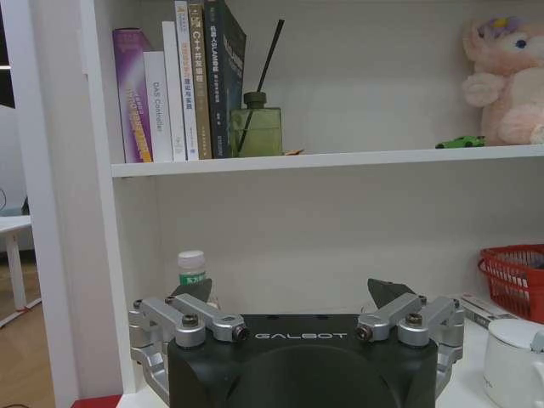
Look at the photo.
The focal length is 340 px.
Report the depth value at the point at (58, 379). 73 cm
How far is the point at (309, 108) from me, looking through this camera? 72 cm
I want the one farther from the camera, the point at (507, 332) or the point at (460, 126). the point at (460, 126)
